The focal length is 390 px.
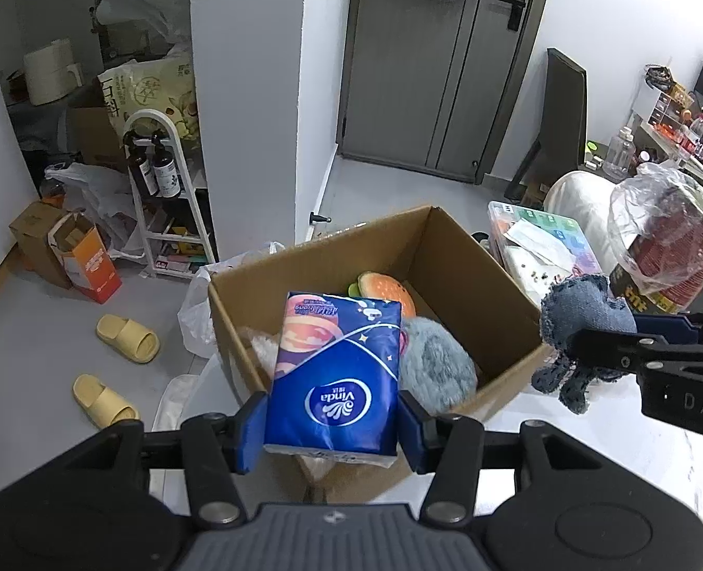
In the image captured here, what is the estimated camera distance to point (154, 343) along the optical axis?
104.7 cm

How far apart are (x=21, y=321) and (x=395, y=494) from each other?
1.470 meters

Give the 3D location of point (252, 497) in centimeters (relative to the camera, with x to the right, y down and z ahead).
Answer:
(-7.1, 15.3, 24.4)

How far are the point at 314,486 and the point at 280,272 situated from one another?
15.4cm

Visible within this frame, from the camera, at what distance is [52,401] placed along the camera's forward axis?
0.890 metres

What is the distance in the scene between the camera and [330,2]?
2.923ft

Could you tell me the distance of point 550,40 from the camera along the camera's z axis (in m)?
1.281

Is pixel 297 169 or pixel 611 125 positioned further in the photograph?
pixel 611 125

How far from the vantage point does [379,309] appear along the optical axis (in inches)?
6.55

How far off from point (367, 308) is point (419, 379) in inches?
3.65

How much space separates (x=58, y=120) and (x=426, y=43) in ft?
5.183

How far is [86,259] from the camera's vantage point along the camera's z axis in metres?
1.008

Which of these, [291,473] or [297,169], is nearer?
[291,473]

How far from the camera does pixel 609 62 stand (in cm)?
125.7

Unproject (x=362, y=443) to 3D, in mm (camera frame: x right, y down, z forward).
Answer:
(4, 57, 131)

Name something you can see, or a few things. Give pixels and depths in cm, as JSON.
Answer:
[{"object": "open cardboard box", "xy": [473, 251], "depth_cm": 30.7}, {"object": "toy", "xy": [579, 324], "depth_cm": 17.3}, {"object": "white table", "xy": [613, 444], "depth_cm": 30.1}, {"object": "blue Vinda tissue pack", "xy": [335, 371], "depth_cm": 14.7}]

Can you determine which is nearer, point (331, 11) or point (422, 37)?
point (331, 11)

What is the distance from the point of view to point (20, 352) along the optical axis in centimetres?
96.6
